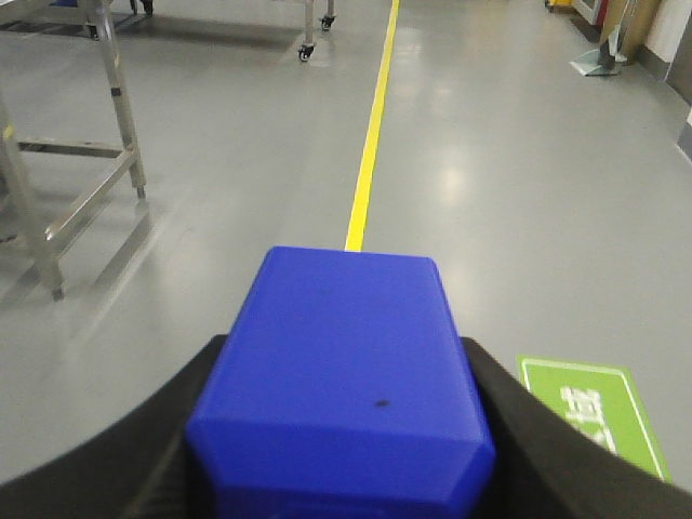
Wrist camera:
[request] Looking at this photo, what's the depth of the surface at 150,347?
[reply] Approximately 1.416m.
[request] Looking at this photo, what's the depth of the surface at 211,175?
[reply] Approximately 2.163m.
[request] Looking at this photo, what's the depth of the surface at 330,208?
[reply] Approximately 2.008m.
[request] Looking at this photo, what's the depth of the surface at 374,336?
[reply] Approximately 0.107m.
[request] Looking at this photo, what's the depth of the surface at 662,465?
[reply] Approximately 1.203m.
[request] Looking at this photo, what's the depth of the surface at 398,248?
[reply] Approximately 1.817m.
